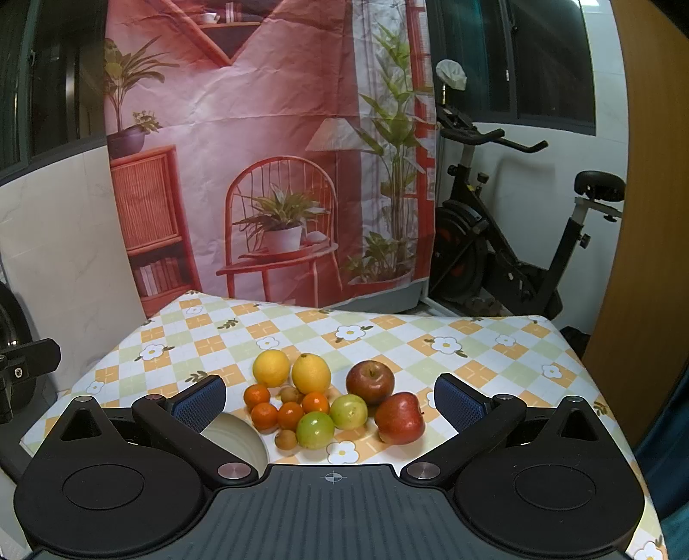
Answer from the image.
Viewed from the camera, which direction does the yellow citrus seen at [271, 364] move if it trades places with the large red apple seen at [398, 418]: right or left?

right

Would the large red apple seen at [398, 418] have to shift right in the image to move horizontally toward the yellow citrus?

no

